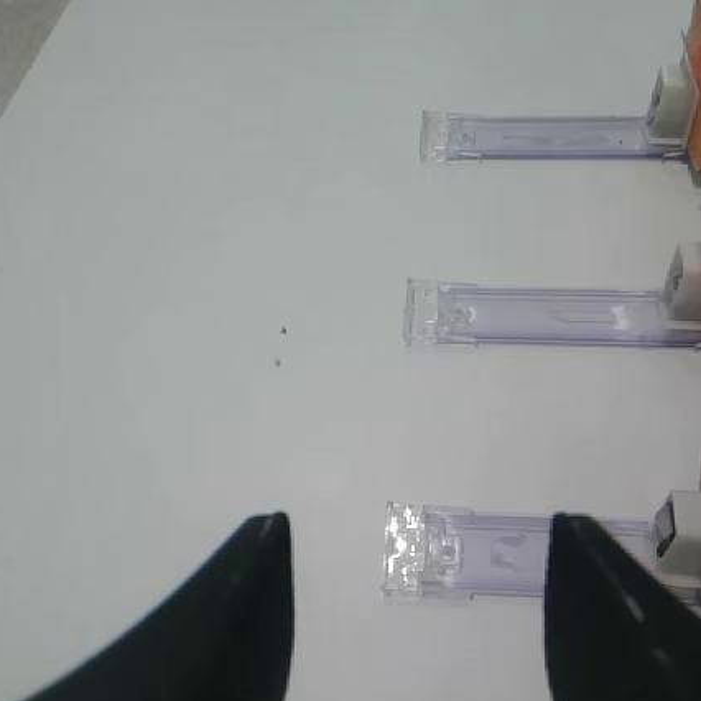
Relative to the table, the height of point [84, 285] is 0 mm.
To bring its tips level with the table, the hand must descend 202 mm.
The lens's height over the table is 316 mm.
